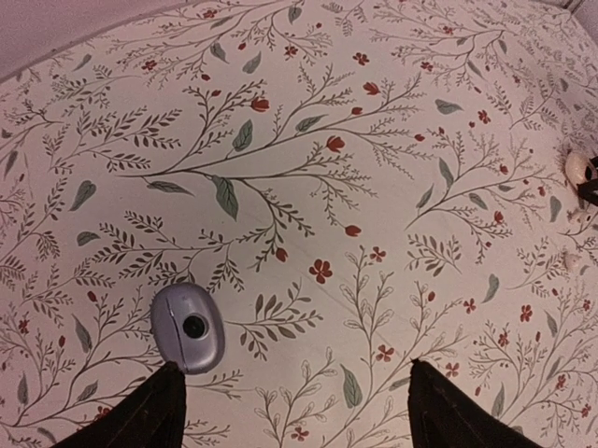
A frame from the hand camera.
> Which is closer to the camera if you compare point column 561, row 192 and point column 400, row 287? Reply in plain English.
Between point column 561, row 192 and point column 400, row 287, the one closer to the camera is point column 400, row 287.
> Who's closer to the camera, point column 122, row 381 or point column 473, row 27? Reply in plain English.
Checking point column 122, row 381 against point column 473, row 27, the one with less depth is point column 122, row 381.
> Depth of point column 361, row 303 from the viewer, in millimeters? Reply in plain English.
Relative to the camera, point column 361, row 303 sits at a depth of 226 mm.
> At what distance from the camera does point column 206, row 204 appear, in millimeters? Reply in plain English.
The distance between the camera and point column 206, row 204 comes out to 237 mm.
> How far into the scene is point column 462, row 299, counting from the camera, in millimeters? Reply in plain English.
Relative to the camera, point column 462, row 299 sits at a depth of 231 mm.
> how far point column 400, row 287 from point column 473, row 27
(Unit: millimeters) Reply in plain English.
distance from point column 400, row 287 to point column 473, row 27 is roughly 358 mm
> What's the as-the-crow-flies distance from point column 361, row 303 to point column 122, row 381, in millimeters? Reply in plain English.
From point column 361, row 303 to point column 122, row 381 it is 191 mm.
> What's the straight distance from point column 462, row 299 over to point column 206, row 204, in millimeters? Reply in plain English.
The distance separating point column 462, row 299 and point column 206, row 204 is roughly 219 mm.
